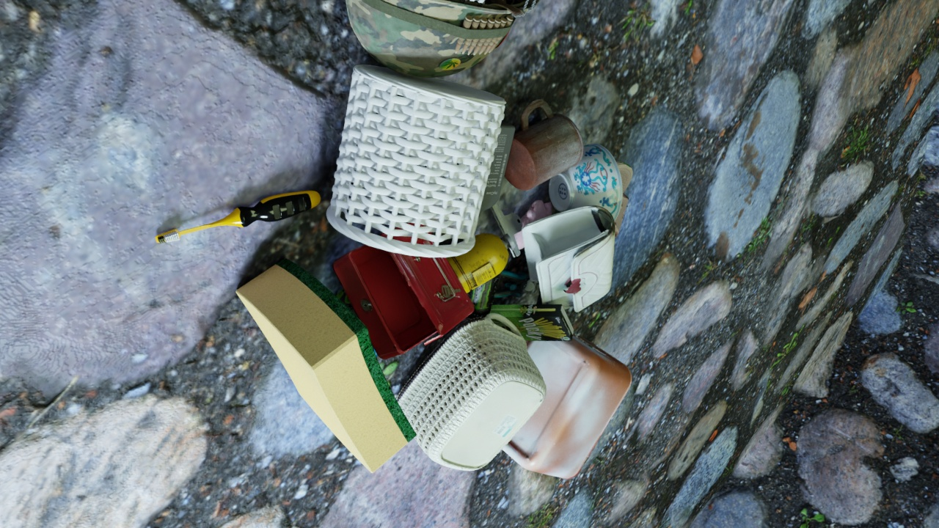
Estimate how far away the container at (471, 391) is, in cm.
110.8
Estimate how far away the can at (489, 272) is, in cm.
110.7
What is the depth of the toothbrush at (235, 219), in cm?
79.4
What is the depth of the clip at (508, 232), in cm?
109.1
